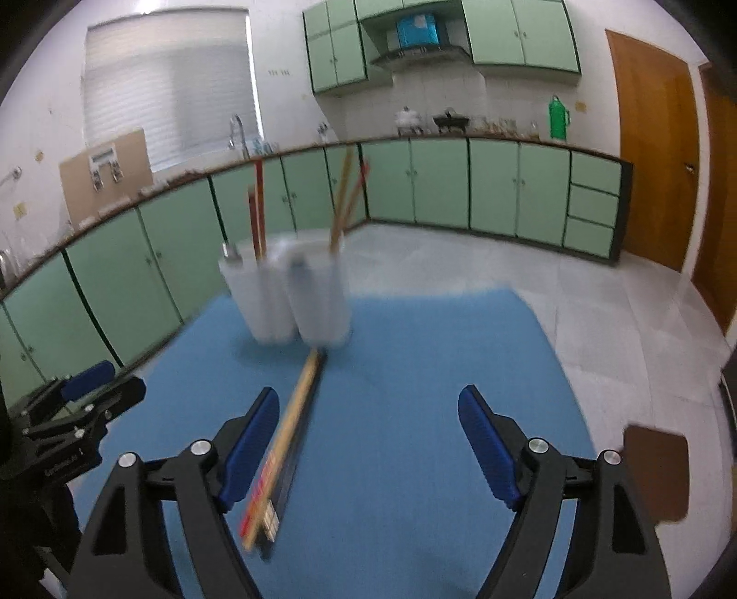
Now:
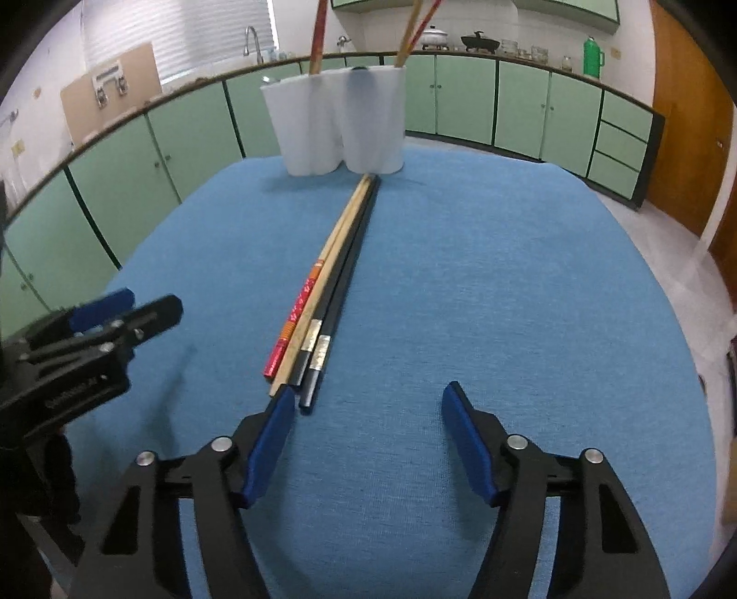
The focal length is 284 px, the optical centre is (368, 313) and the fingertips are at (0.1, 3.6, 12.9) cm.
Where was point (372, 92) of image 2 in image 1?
[312, 282]
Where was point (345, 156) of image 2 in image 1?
[299, 329]
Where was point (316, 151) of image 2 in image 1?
[274, 325]
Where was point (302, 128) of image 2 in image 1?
[259, 308]
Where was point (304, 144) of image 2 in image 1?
[264, 319]
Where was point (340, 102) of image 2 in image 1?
[287, 289]
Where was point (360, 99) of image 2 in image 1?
[303, 287]
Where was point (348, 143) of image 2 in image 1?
[298, 320]
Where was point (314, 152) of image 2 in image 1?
[273, 326]
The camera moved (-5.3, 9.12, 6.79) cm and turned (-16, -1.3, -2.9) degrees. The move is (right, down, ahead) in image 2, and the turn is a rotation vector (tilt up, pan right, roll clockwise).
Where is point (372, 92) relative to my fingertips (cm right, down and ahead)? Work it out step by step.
Match in image 1: (312, 282)
Lens distortion: too large to triangulate
Depth by eye: about 20.5 cm
Right of the camera: about 0.4 cm
Down from the camera: about -20.6 cm
Offset = (right, down, depth) - fingertips = (0.4, -20.6, 20.5) - (0.1, 3.6, 12.9) = (0.3, -24.2, 7.6) cm
Is that point where the fingertips would close? no
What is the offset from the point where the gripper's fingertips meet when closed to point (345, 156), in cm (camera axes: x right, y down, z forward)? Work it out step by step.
Match in image 1: (299, 329)
Lens distortion: too large to triangulate
Depth by eye: about 28.2 cm
Right of the camera: about -2.6 cm
Down from the camera: about -17.6 cm
Offset = (right, down, depth) - fingertips = (-2.6, -17.6, 28.2) - (0.1, 3.6, 12.9) = (-2.7, -21.2, 15.3) cm
Is that point where the fingertips would close? no
